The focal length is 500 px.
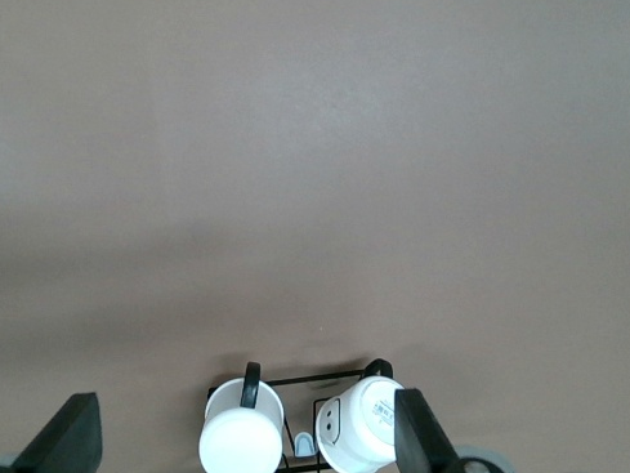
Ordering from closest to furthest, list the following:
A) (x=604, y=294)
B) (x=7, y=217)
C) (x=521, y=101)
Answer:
(x=7, y=217)
(x=521, y=101)
(x=604, y=294)

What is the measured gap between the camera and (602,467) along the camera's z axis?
0.743 m

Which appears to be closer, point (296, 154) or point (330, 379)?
point (296, 154)

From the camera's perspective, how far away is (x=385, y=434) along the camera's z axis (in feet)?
1.715

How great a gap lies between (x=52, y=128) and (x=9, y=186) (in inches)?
3.59

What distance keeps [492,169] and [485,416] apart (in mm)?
340

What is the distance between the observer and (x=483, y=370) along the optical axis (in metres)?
0.699

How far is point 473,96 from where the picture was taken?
2.090 ft

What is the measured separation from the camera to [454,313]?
0.682 metres

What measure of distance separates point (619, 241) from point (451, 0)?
0.388 metres

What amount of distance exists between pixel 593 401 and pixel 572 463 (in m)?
0.095

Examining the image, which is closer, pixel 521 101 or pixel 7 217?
pixel 7 217

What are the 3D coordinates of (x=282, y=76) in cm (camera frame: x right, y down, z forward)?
(-4.0, -19.8, 60.8)

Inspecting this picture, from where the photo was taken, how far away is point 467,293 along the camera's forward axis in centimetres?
67.9

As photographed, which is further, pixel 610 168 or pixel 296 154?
pixel 610 168

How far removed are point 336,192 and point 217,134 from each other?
6.60 inches

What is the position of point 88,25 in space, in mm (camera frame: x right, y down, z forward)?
(-274, -255, 572)

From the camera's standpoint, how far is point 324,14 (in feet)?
1.972

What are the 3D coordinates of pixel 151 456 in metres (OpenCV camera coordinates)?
(-0.222, 0.298, 0.669)

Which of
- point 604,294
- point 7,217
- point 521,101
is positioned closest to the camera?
point 7,217

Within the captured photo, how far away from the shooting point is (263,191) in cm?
62.8

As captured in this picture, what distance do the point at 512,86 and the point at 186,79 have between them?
16.15 inches

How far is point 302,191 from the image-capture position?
2.078ft
